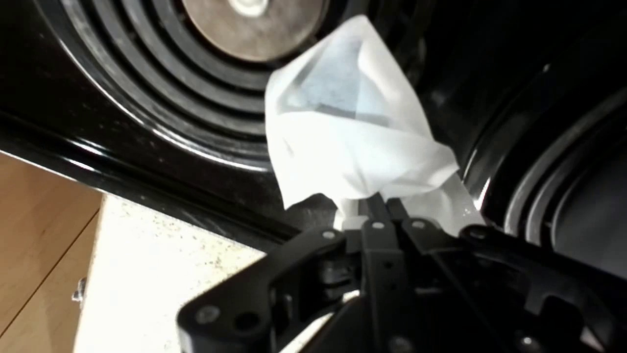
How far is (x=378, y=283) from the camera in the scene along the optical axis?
8.9 cm

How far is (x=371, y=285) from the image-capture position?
0.089 metres

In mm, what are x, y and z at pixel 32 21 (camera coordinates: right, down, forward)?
(-121, -67, 154)

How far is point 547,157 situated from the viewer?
0.543 feet

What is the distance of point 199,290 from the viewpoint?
14.80 inches

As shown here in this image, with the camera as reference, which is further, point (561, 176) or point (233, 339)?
point (561, 176)

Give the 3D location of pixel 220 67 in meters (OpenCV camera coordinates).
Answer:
(-0.040, -0.046, 0.150)

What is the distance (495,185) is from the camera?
18.3 centimetres

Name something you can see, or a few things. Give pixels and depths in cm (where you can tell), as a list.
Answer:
- burner (196, 100): 16.1 cm
- cloth (342, 151)

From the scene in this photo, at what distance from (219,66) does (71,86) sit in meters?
0.080

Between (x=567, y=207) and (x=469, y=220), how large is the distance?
57mm

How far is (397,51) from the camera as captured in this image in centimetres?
14.3

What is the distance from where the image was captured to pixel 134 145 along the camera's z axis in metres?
0.192

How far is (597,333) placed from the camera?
0.090 m

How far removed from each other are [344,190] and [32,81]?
0.158 meters

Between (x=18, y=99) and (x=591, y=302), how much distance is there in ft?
0.812

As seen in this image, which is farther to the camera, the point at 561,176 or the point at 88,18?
the point at 561,176

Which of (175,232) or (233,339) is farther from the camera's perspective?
(175,232)
